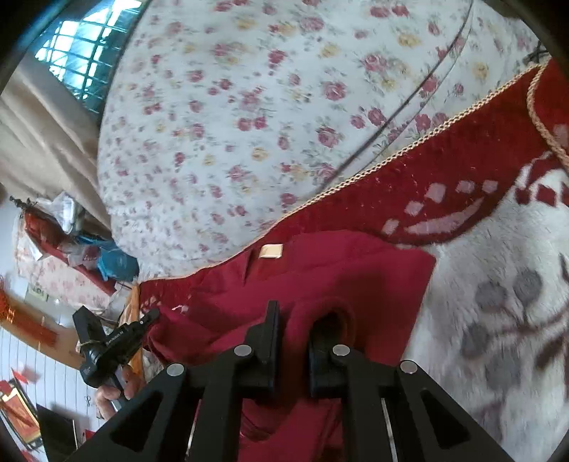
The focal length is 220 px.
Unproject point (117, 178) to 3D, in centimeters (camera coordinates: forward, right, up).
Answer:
(48.6, -51.0, 22.3)

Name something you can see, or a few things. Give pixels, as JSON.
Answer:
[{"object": "blanket", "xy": [498, 277]}, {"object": "window", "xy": [78, 46]}, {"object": "curtain", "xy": [39, 135]}, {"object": "garment", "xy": [356, 270]}]

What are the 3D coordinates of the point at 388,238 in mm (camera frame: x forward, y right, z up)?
(188, 95, 12)

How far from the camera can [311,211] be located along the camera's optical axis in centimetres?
30.7

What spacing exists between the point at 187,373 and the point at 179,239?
51.4 cm

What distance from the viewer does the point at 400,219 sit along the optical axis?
0.616 feet

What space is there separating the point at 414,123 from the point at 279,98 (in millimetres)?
175

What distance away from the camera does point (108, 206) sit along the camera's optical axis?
1.988ft

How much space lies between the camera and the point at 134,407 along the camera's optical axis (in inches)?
1.71

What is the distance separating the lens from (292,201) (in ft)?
1.071

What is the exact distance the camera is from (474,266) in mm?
114

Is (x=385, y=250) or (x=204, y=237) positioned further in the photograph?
(x=204, y=237)

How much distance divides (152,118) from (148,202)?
26.8 centimetres

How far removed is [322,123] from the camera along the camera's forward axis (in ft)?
0.770

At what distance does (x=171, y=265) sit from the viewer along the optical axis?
621 millimetres

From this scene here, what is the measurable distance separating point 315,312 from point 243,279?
0.262m

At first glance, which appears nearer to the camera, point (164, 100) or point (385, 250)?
point (385, 250)

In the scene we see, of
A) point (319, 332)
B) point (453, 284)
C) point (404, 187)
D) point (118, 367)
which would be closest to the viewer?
point (319, 332)
